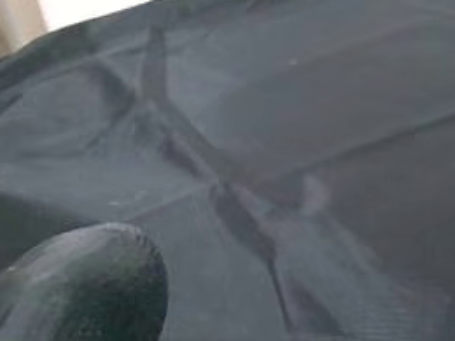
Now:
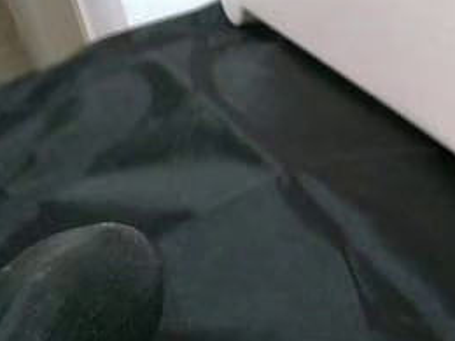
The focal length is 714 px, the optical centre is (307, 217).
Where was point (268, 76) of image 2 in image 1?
[224, 81]
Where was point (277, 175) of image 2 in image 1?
[212, 185]
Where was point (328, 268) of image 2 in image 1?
[259, 281]
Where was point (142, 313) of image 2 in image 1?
on the gripper
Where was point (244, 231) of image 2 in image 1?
[177, 240]
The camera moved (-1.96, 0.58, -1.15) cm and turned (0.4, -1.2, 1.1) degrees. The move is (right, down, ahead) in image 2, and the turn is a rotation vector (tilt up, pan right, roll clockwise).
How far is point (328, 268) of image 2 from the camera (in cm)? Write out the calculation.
Match in image 1: (259, 281)
Lens distortion: small
With the camera's turn undone = (259, 281) rotated by (-0.4, 1.2, -1.1) degrees = (275, 287)
Shift in x = 275 - 328 = -53 px
Pixels from centre = 275 - 307 = -32 px
Depth = (focal length * move right - pixels from centre * move ahead) / shift = (714 * (-1.96) - (-32) * (-1.15)) / (-53) = (-1399.44 - 36.8) / (-53) = -1436.24 / (-53) = 27.1 cm
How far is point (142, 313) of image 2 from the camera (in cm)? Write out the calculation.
Match in image 1: it moves with the camera, so can't triangulate
Depth: about 9.2 cm
